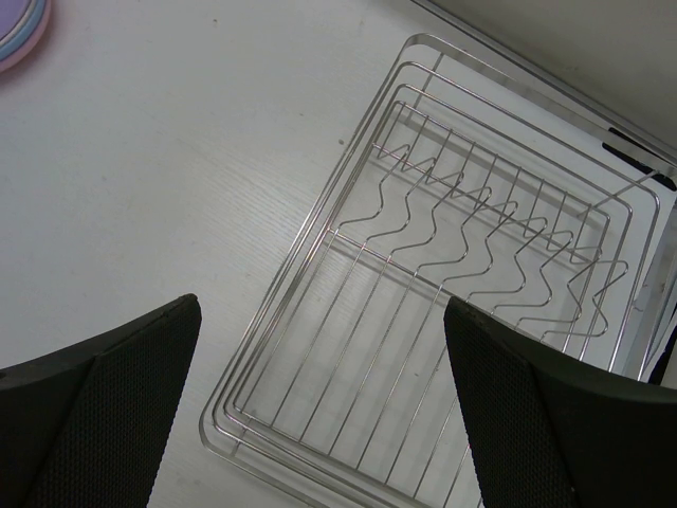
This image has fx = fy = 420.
Prompt: For alignment with the dish rack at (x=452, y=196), would you move the gripper left or right? Answer in a sentence.
Response: Relative to the gripper, the dish rack is on the right.

Prompt: Tell me how much farther the gripper must advance to line up with the dish rack. (Unit: millimeters) Answer in a sentence.
Response: Depth-wise, along the approach, the dish rack lies in front of the fingers by 271 mm.

